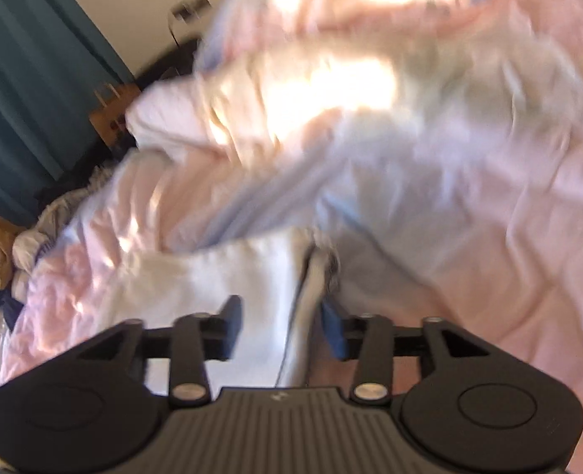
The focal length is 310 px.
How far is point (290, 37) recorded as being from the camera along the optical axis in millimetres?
464

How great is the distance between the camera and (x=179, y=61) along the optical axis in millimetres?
1243

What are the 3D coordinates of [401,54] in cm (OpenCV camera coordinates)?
(10.8, -17.6, 25.3)

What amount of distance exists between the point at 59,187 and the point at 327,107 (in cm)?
129.9

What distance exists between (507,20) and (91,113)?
1.700 metres

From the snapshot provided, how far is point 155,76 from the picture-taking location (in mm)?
1317

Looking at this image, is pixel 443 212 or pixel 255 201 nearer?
pixel 443 212

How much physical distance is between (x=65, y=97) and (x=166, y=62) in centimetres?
62.5

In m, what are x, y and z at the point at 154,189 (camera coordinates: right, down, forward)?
(-0.199, -0.068, 0.421)

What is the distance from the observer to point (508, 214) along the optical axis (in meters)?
0.182

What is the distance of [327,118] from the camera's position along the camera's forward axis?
1.011 ft

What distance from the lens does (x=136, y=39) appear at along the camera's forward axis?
1332mm

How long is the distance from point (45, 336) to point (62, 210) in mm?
811

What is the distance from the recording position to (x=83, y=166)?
132.3 centimetres

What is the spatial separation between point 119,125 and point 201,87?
118.3 centimetres

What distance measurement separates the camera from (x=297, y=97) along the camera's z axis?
1.028ft

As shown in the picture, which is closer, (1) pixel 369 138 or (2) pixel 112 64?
(1) pixel 369 138

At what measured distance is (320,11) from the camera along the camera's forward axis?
41.9 centimetres

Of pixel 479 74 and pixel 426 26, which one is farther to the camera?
pixel 426 26

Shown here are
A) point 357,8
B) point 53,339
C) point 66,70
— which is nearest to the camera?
point 53,339

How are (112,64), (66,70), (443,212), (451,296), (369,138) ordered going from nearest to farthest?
(451,296) < (443,212) < (369,138) < (66,70) < (112,64)

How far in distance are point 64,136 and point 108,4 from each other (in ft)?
2.586

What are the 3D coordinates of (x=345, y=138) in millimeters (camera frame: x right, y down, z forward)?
(55, -99, 303)
